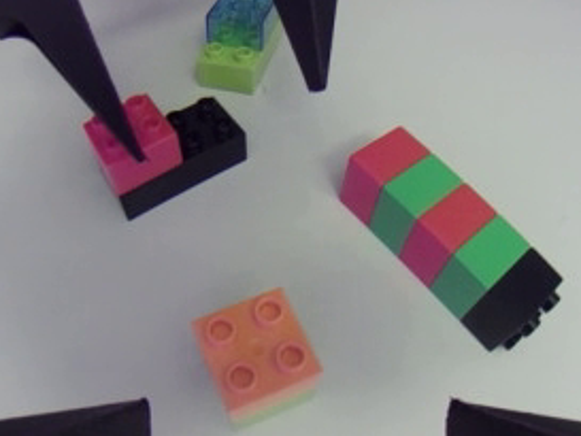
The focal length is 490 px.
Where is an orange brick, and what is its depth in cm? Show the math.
Location: (258, 351)
Endpoints: (211, 374), (305, 333)
Size in pixels = sqrt((305 - 211)^2 + (374 - 333)^2) = 103 px
Physical size ≈ 3.1 cm
Distance = focal length * physical size / size in pixels = 490 * 3.1 / 103 = 14.7 cm
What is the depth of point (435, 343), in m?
0.192
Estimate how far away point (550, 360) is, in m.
0.192
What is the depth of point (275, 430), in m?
0.172
